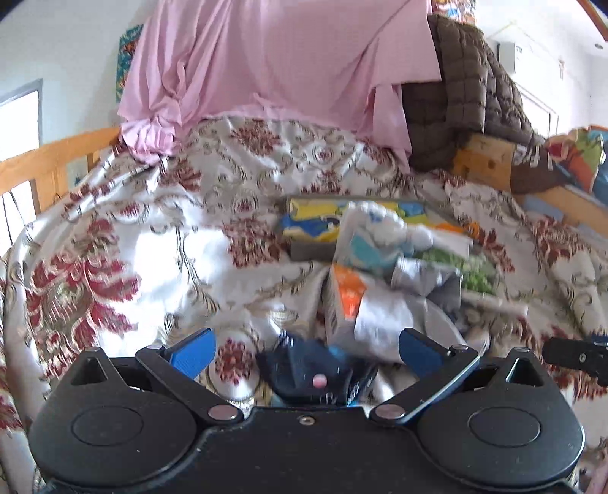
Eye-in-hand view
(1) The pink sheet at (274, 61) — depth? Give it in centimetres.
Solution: 92.4 cm
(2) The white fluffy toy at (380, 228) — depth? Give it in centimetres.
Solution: 36.1 cm
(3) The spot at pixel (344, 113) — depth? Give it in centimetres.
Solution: 106.5 cm
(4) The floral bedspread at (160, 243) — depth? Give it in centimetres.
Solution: 29.5 cm
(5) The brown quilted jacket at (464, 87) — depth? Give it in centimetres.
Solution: 68.4 cm
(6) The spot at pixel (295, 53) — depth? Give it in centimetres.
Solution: 92.9 cm
